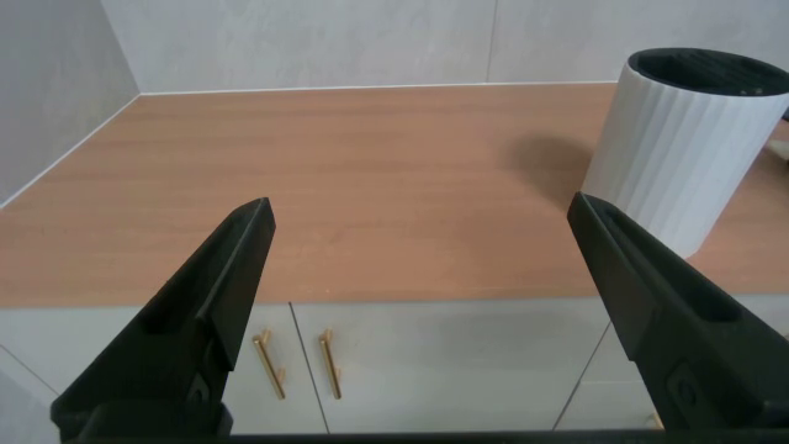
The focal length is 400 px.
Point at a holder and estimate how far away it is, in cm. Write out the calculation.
Position in the image: (678, 148)
Endpoints: (617, 90), (746, 172)
Apparent size = sqrt((746 - 617)^2 + (172 - 90)^2) = 153 px
True size ≈ 14.9 cm
Distance from the camera = focal length * true size / apparent size = 400 * 14.9 / 153 = 39.0 cm
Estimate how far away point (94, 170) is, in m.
0.66
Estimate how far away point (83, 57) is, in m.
0.75
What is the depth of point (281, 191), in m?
0.59
